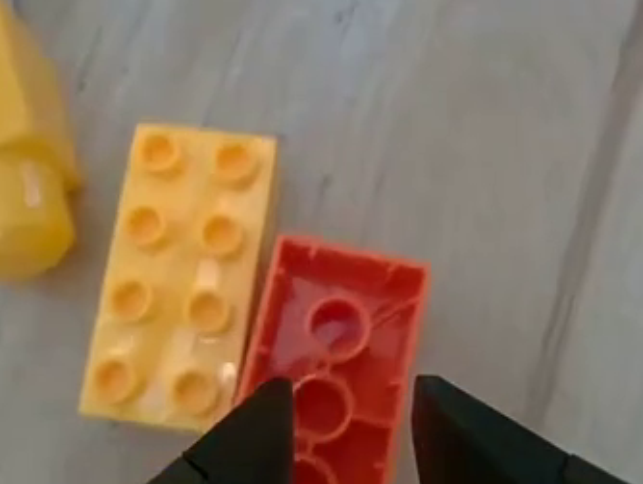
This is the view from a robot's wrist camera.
1. Shifting my gaze from the red brick at (x=330, y=403) to the orange brick at (x=181, y=267) in this shot, do my eyes move left or right? Answer in JSON.
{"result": "left"}
2. To get the red brick at (x=330, y=403) sliding away from the orange brick at (x=181, y=267), which side of it do I hit, right or left, camera view? Answer in JSON.
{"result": "left"}
3. With image rows numbered from the top starting at zero, is the row number of the red brick at (x=330, y=403) larger than that of the orange brick at (x=181, y=267)? Answer in JSON.
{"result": "yes"}
